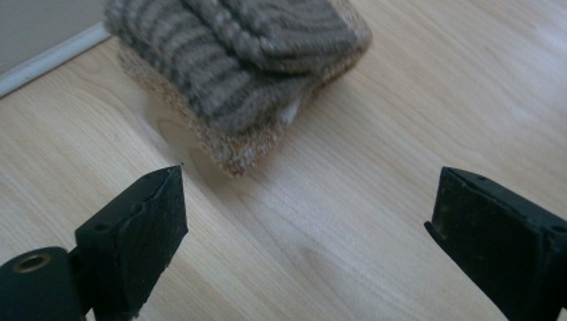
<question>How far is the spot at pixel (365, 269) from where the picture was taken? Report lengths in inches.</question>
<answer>The spot at pixel (365, 269) sits about 6 inches away.</answer>
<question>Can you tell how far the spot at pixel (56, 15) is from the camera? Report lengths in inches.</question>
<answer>Around 6 inches.</answer>
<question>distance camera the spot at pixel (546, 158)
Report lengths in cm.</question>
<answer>About 21 centimeters from the camera.</answer>
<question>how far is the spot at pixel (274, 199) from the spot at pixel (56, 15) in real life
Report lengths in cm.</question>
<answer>Just about 16 centimeters.</answer>
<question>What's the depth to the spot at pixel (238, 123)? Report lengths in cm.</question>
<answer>It's 11 centimeters away.</answer>
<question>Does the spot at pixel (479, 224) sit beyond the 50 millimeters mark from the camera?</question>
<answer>Yes</answer>
